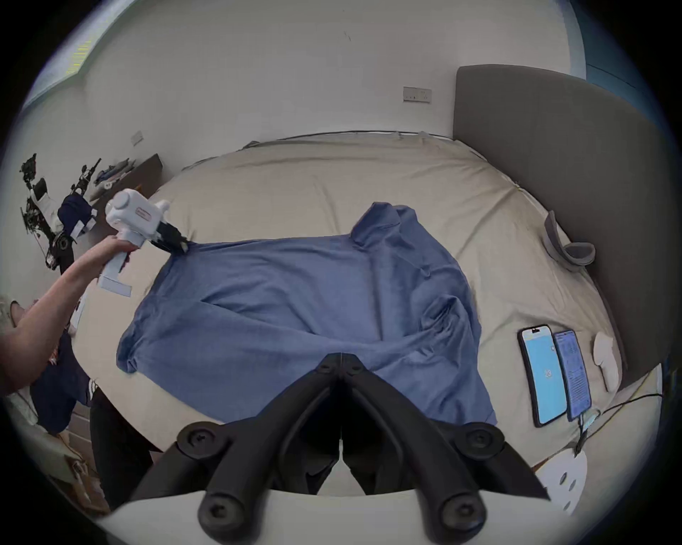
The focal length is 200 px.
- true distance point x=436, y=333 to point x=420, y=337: 0.026 metres.
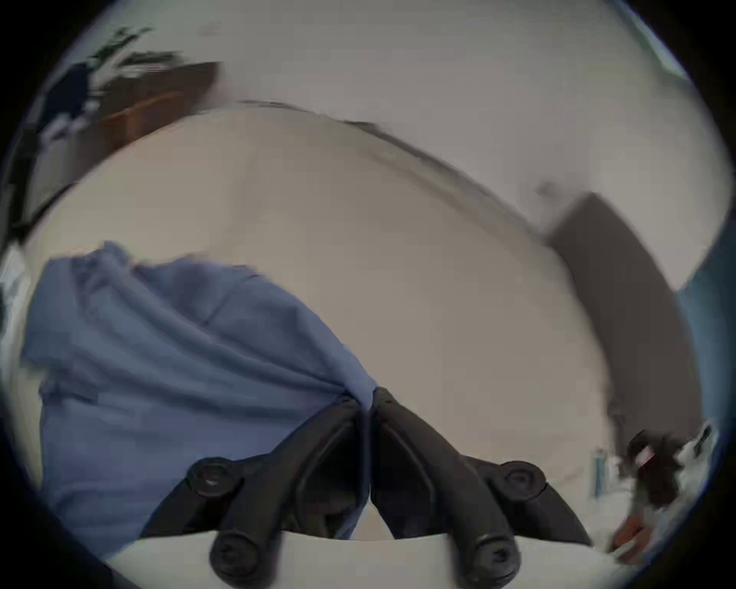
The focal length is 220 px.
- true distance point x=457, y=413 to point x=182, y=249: 0.399 metres.
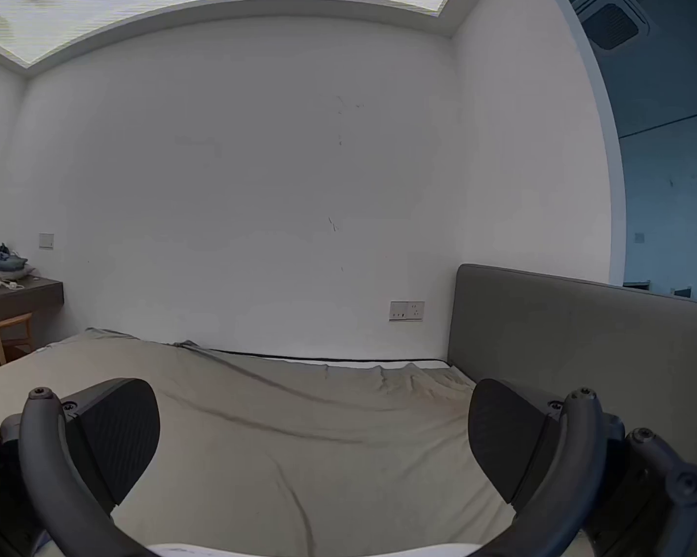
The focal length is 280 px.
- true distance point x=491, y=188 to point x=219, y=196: 1.275 metres.
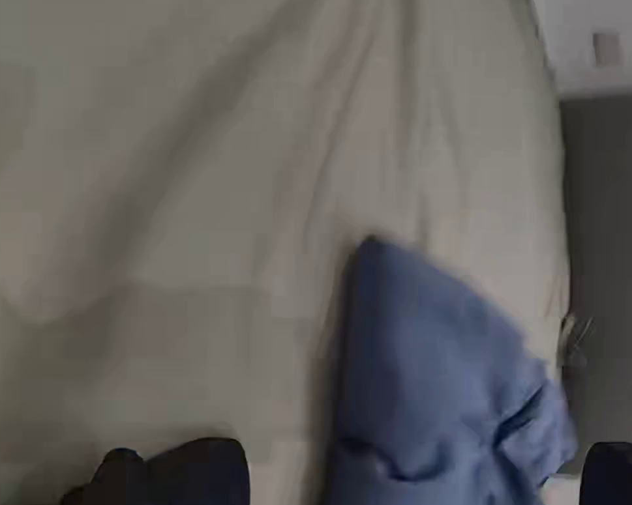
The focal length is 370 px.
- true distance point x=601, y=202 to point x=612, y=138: 0.316 metres.
